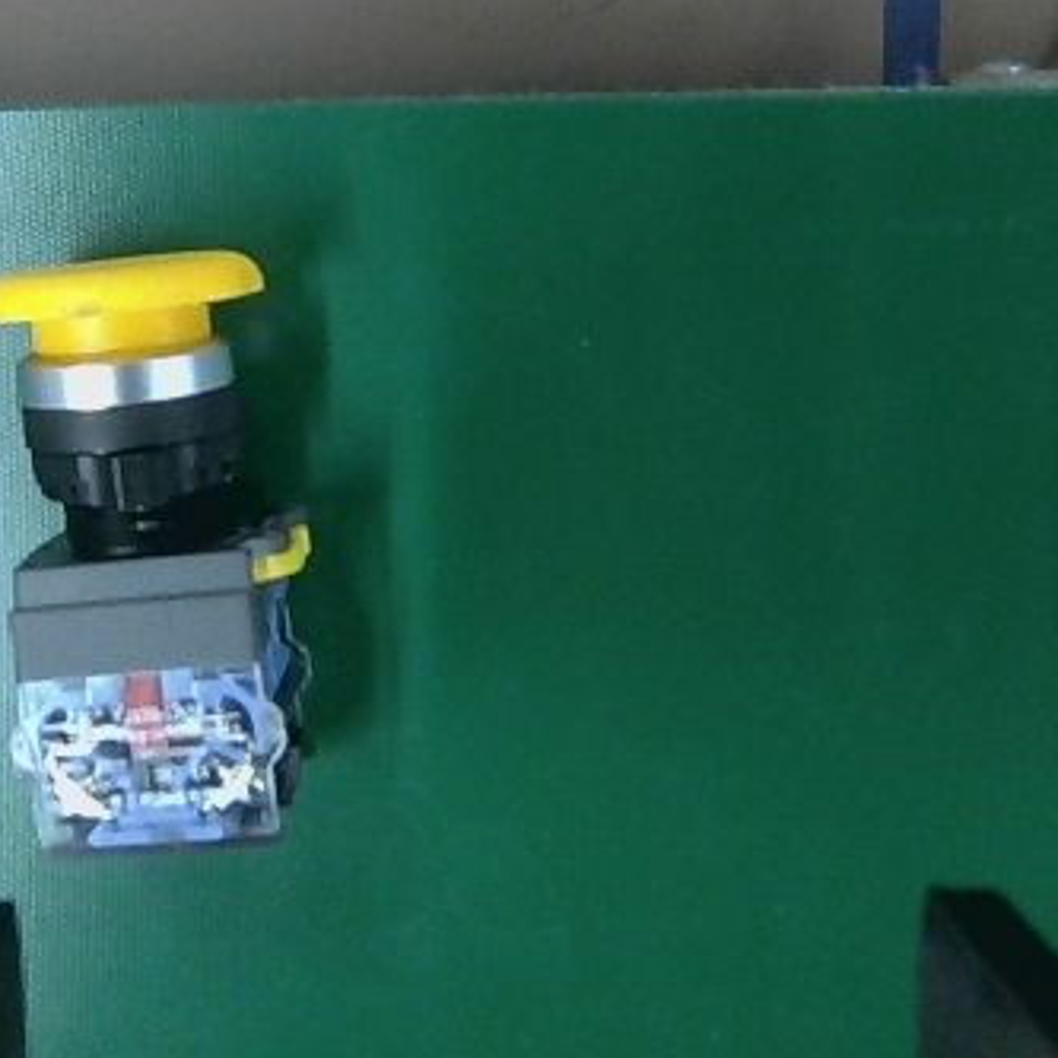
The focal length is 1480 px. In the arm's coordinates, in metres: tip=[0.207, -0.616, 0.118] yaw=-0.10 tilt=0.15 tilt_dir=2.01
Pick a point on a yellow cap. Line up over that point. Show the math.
Yellow cap: at (96, 309)
Where the gripper would land: (466, 794)
Offset right in the picture ≈ -0.046 m
Offset up in the picture ≈ 0.071 m
Picture right, in the arm's axes = (cos(yaw), sin(yaw)) = (cos(-0.10), sin(-0.10)) = (0.995, -0.100)
Picture up, in the arm's axes = (-sin(yaw), cos(yaw)) = (0.100, 0.995)
Move = offset right × picture right + offset up × picture up = -0.046 × (0.995, -0.100) + 0.071 × (0.100, 0.995) = (-0.039, 0.075) m
Goal = tip + move = (0.207, -0.616) + (-0.039, 0.075) = (0.168, -0.541) m
Distance to move = √((-0.039)² + 0.075²) = 0.085 m
Lined up already (within 0.02 m)? 0.085 ≥ 0.02, so no
